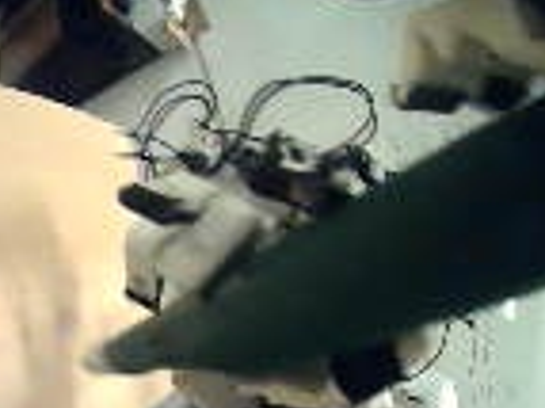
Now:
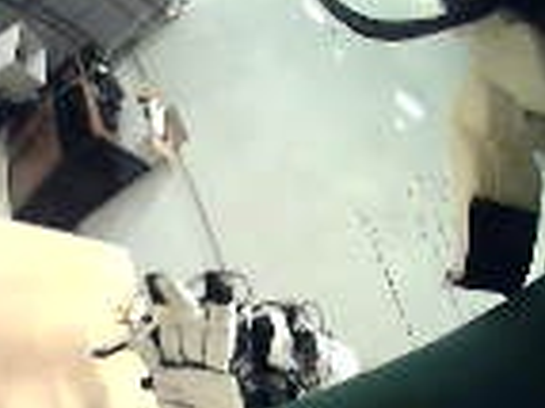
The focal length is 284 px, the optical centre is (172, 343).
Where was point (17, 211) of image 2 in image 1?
[5, 87]
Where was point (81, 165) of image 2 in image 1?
[83, 45]
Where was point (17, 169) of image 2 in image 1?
[8, 49]
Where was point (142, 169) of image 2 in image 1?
[153, 55]
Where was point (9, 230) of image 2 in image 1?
out of view
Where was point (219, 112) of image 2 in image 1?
[249, 7]
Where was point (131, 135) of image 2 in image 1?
[144, 18]
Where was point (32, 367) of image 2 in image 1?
[9, 250]
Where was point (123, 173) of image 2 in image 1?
[131, 57]
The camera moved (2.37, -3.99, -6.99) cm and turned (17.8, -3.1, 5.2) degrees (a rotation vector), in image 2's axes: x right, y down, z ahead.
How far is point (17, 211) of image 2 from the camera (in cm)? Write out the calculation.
Same point in image 1: (5, 87)
Lens distortion: too large to triangulate
Estimated depth: about 132.5 cm
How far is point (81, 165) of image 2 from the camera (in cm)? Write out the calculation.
Same point in image 1: (83, 45)
Lens distortion: too large to triangulate
Estimated depth: about 117.6 cm
